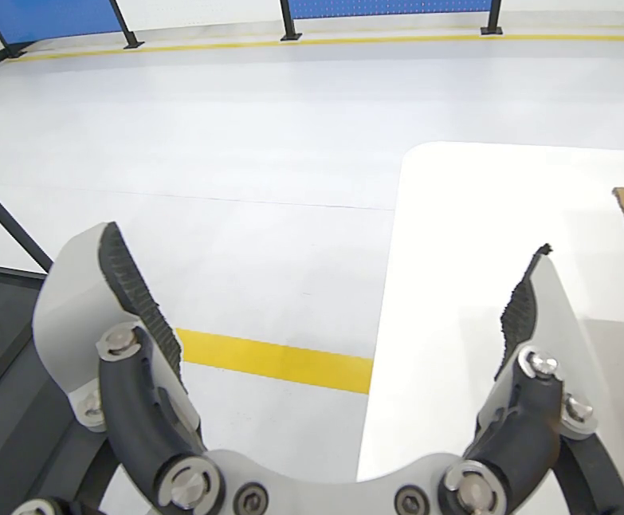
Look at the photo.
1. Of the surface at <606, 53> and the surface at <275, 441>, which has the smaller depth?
The surface at <275, 441>
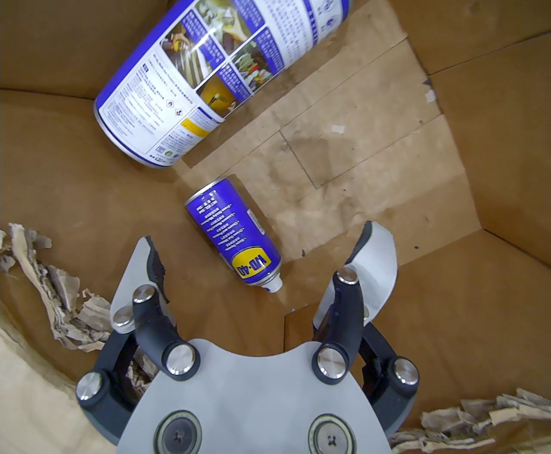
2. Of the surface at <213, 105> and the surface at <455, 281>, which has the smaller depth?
The surface at <213, 105>
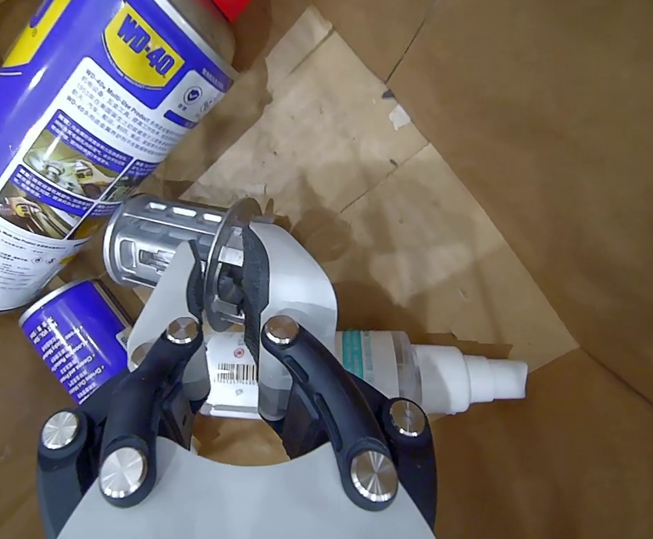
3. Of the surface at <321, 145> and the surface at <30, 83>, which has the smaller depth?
The surface at <30, 83>
